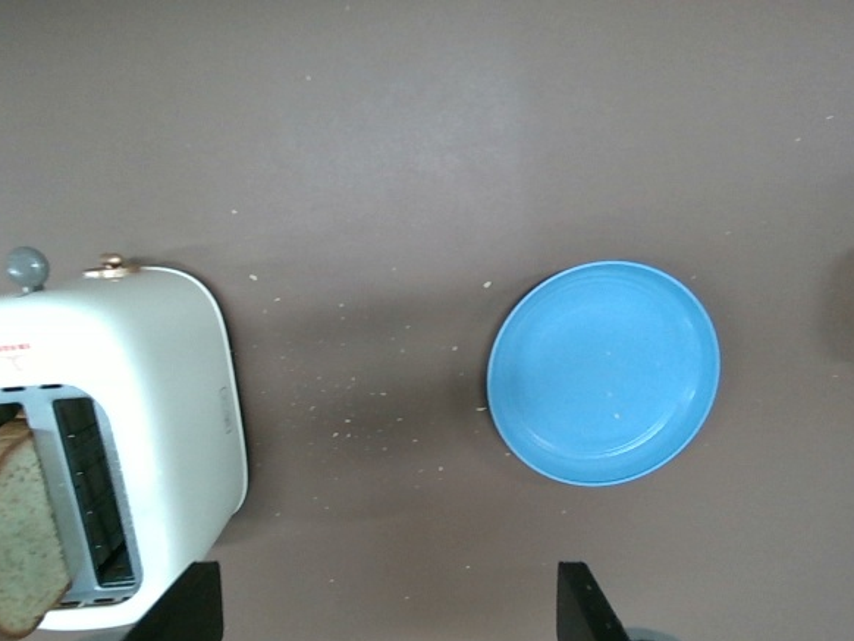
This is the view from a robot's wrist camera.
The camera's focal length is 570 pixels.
Q: Seen from the camera, to align the gripper with the white toaster at column 168, row 396, should I move the gripper right or left?
1. right
2. left
A: 2.
Q: Would you agree or disagree with calling it a mistake to say the white toaster at column 168, row 396 is left of the gripper from the camera's view?
1. agree
2. disagree
A: 2.
Q: Looking at this photo directly, which side of the picture is the blue plate at column 602, row 373 on, right or left?
1. left
2. right
A: 2.
